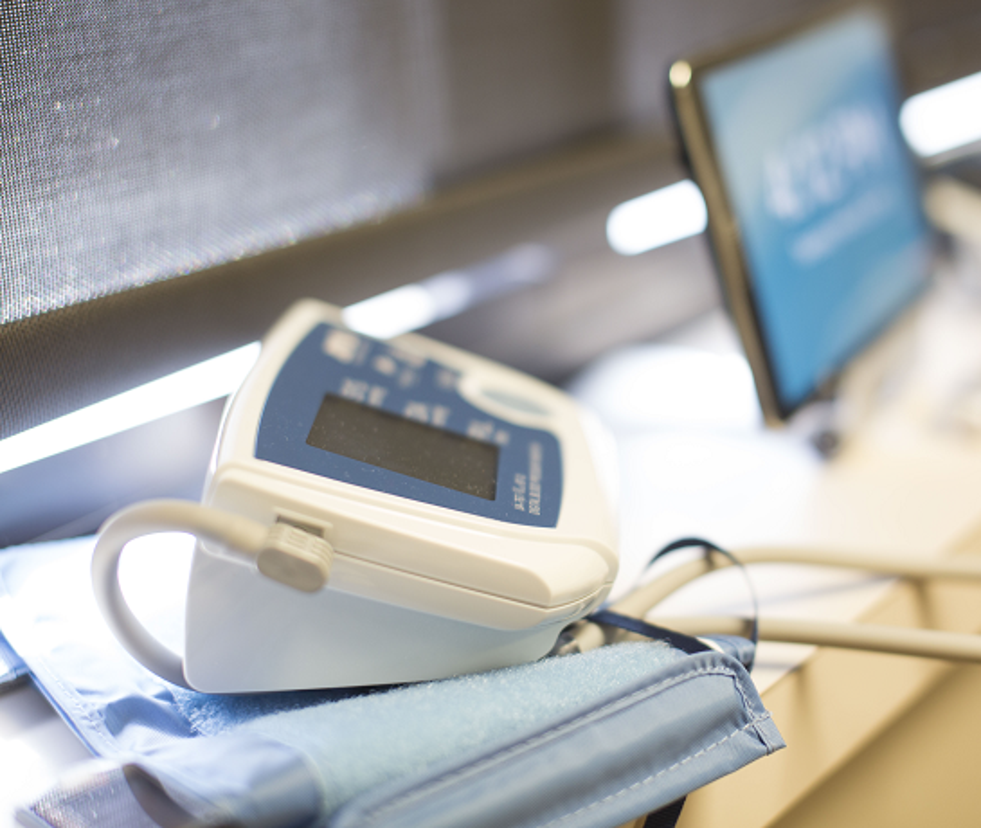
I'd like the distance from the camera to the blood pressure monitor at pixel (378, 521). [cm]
Around 40.1 cm.

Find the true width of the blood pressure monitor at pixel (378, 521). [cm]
Around 12.4 cm.

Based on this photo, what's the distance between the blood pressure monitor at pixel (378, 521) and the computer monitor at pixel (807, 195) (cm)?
Around 28.0 cm.

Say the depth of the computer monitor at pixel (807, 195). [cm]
Around 57.3 cm.

